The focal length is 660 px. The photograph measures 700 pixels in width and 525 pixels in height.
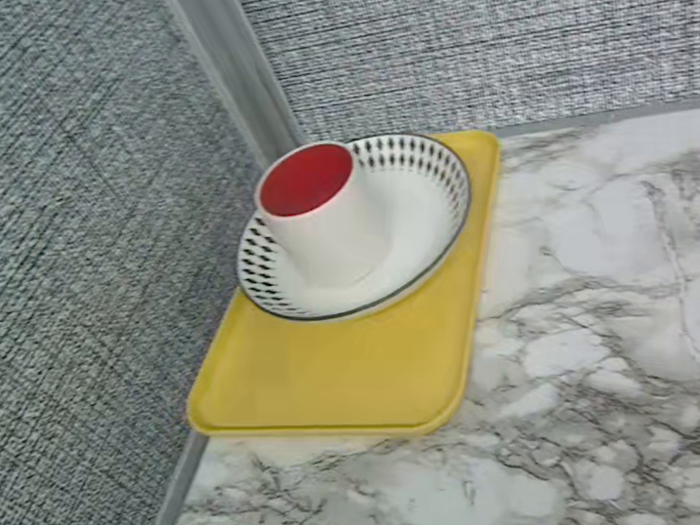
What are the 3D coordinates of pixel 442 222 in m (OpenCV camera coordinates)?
(0.079, -0.030, 0.526)

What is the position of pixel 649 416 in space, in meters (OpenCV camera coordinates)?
(0.183, 0.088, 0.368)

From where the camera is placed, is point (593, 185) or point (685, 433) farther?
point (593, 185)

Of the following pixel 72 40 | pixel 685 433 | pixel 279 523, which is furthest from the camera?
pixel 72 40

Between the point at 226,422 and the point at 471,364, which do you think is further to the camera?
the point at 226,422

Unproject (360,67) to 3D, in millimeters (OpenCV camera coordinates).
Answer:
(18, -176, 657)

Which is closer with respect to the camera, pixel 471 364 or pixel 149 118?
pixel 471 364

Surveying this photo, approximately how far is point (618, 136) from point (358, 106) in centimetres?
26.9

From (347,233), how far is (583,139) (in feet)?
0.737

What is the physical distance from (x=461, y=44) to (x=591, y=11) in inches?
4.73

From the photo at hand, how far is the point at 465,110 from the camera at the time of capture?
639 millimetres

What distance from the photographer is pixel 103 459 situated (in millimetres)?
509

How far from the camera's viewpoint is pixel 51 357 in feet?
1.584

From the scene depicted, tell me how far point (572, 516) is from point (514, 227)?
9.09 inches

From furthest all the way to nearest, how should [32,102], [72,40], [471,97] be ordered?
[471,97], [72,40], [32,102]

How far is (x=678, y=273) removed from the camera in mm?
424

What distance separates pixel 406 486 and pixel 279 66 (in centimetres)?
43.1

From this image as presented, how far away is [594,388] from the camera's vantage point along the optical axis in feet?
1.300

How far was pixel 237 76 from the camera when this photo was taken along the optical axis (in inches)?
26.22

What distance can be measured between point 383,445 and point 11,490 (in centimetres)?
23.2

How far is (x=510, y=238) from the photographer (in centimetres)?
50.9

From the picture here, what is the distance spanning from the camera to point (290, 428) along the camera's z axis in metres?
0.460

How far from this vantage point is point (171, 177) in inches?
23.75
